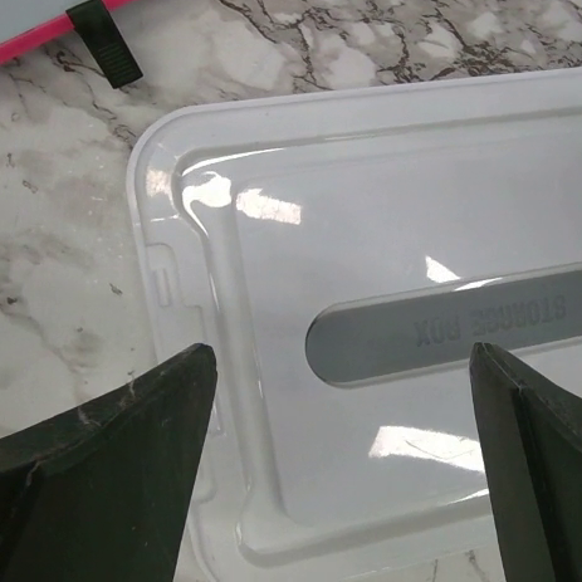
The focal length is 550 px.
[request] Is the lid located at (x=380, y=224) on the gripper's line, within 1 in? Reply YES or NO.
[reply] NO
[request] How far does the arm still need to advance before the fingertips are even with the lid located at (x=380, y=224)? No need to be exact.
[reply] 10 cm more.
